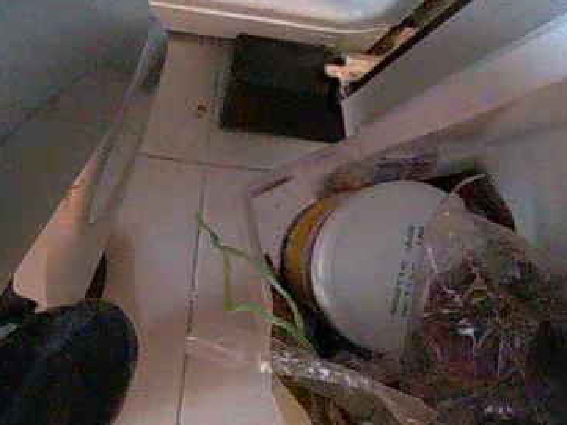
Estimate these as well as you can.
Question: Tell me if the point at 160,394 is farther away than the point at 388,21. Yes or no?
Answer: yes

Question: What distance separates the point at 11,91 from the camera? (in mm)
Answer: approximately 98 mm

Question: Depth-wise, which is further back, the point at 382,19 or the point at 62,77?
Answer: the point at 382,19

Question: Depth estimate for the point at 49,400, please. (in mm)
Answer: approximately 71 mm

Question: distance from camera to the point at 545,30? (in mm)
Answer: approximately 191 mm

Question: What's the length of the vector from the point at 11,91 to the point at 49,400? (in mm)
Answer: approximately 50 mm

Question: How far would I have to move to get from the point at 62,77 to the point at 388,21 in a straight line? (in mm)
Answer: approximately 315 mm

